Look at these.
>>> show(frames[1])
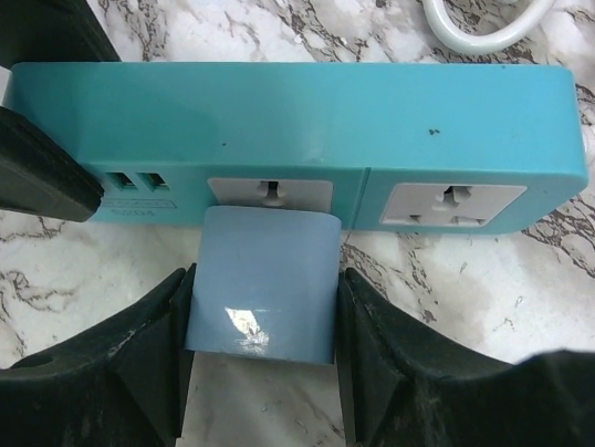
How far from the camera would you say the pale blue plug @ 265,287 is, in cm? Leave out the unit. 11.7
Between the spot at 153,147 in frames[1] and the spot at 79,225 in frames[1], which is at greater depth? spot at 79,225 in frames[1]
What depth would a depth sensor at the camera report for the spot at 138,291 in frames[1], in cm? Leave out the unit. 15.6
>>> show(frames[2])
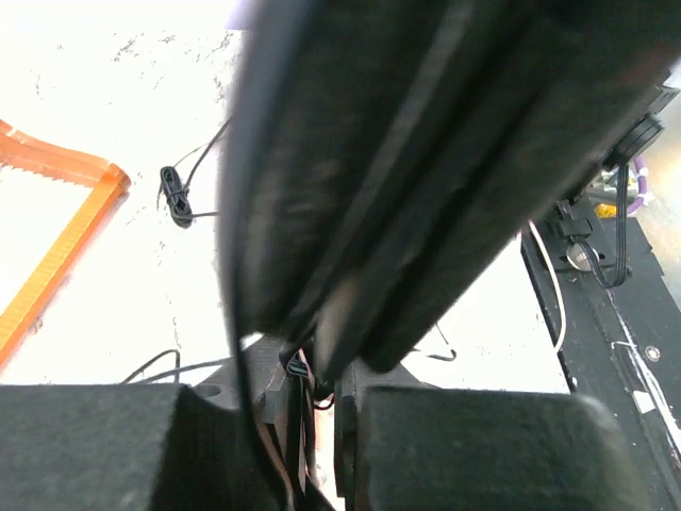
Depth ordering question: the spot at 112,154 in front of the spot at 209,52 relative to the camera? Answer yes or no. Yes.
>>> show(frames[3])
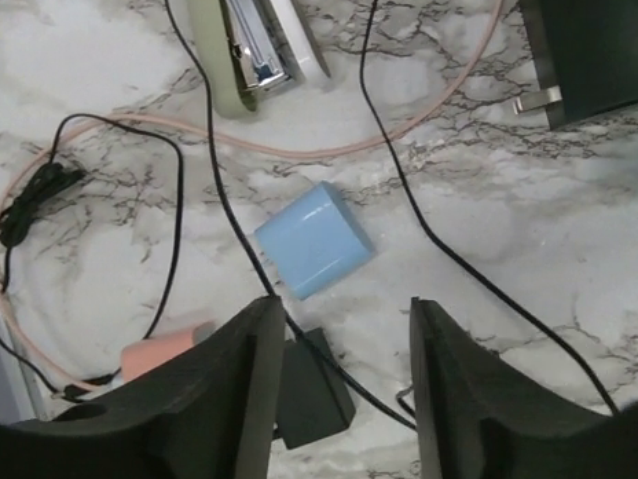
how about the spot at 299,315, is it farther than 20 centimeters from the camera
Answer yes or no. Yes.
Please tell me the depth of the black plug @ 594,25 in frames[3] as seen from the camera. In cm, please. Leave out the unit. 21.4
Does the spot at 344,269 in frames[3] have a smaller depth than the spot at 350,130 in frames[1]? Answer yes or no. No.
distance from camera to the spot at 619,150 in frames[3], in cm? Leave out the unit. 24.3
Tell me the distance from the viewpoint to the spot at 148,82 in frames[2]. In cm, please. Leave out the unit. 46.1
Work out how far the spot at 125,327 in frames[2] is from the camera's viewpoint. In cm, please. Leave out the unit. 32.6
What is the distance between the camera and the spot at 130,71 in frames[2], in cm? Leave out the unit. 46.8
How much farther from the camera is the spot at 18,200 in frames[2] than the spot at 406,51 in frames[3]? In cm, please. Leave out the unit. 11.0
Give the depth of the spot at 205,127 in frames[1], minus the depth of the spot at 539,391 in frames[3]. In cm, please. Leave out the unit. 2.8
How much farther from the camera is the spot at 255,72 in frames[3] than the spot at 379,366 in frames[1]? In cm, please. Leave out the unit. 18.6
